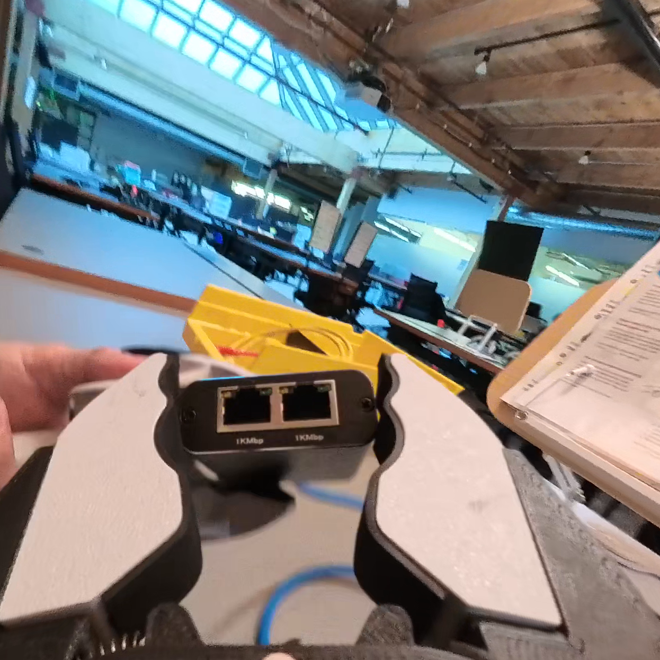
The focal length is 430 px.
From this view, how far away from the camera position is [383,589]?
0.07m

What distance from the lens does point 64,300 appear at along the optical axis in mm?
580

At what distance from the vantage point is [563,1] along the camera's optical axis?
388.0 cm

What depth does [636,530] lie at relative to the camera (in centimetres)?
67.0

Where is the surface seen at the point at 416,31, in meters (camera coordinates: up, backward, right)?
(3.087, -5.130, 0.826)

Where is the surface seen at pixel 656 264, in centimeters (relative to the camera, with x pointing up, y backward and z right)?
(6.8, -56.6, 37.2)

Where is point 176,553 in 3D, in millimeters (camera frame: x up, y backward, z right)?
(-37, -63, -26)

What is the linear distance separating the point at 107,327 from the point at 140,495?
549 mm

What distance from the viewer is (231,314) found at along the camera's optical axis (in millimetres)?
565

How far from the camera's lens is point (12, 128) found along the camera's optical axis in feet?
8.82

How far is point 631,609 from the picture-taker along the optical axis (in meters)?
0.06

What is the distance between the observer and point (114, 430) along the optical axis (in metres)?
0.09

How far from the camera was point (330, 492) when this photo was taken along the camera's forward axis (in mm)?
374
